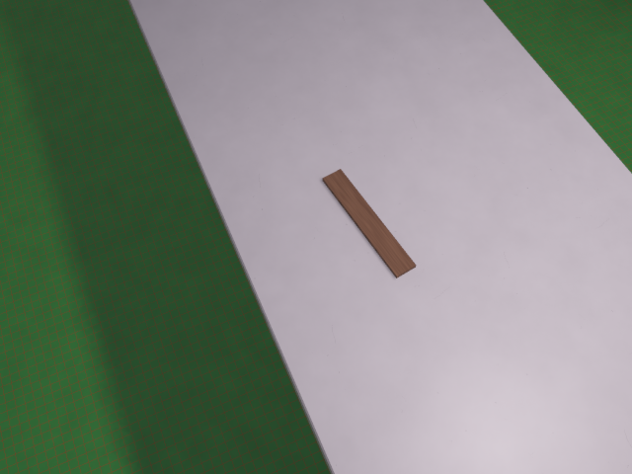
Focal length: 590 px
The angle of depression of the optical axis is 61 degrees.
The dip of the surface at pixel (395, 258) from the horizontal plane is 0 degrees.
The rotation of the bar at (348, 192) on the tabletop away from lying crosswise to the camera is 58 degrees.
